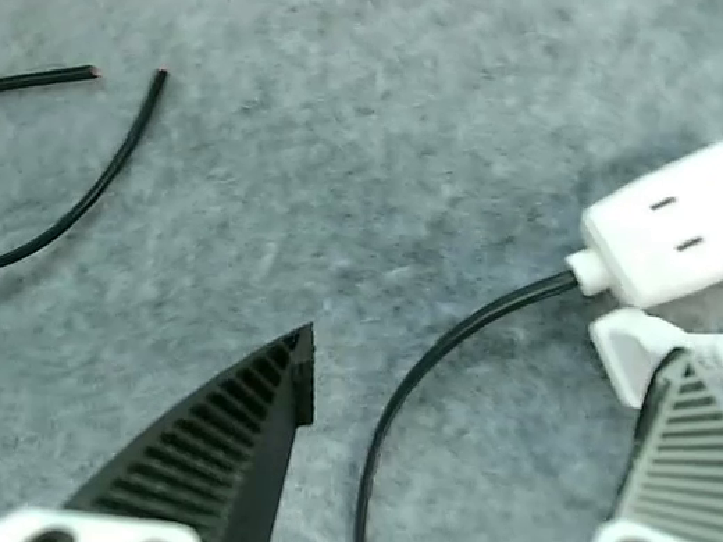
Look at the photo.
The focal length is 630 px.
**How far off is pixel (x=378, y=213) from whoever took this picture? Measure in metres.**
0.190

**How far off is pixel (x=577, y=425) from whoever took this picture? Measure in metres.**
0.180

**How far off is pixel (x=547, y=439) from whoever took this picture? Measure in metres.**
0.181

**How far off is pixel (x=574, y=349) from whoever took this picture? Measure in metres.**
0.180

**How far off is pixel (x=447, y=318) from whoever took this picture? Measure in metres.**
0.186

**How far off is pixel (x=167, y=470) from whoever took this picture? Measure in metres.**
0.089

